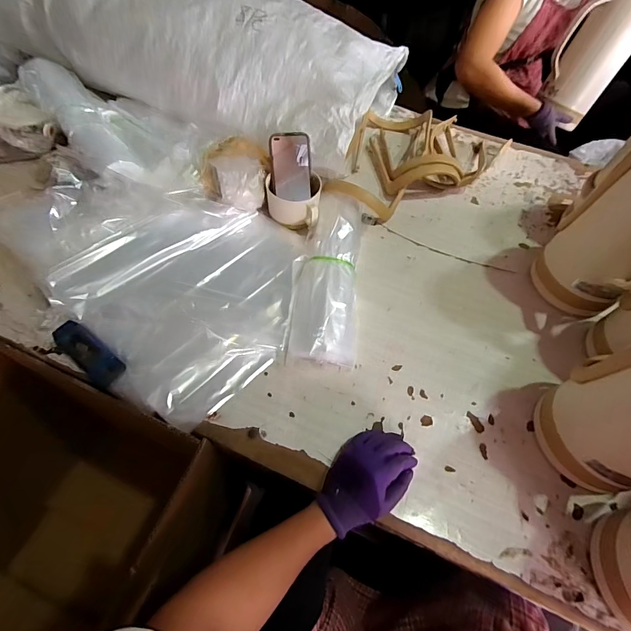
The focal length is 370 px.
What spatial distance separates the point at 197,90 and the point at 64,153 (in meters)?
0.292

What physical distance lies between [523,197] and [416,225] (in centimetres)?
29.3

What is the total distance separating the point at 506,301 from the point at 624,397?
0.931 feet

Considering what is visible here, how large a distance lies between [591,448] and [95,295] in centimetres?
78.6

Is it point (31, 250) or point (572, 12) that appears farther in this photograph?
point (572, 12)

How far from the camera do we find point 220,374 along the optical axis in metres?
0.583

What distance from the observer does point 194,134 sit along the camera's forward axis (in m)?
0.727

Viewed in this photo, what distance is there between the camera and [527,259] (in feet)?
2.511

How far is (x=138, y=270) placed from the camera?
0.662 meters

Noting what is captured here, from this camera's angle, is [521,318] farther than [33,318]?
Yes

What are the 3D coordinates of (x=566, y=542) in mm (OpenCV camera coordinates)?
(341, 308, 500)

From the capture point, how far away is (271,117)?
2.466ft

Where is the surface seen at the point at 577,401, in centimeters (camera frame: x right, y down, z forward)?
(36.3, 12.0, 51.0)

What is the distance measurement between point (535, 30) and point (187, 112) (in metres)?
1.067

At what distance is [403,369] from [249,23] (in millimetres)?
748

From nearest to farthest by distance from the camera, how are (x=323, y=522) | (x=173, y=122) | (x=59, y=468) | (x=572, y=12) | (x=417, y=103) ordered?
(x=323, y=522) < (x=173, y=122) < (x=59, y=468) < (x=572, y=12) < (x=417, y=103)

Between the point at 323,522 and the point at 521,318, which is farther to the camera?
the point at 521,318

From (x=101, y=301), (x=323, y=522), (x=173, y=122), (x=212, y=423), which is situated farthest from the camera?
(x=173, y=122)

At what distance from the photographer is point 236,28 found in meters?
0.739

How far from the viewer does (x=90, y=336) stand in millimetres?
582

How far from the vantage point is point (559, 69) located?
3.602ft

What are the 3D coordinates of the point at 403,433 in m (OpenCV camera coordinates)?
(0.134, 0.180, 0.561)

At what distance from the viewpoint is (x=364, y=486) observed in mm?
475
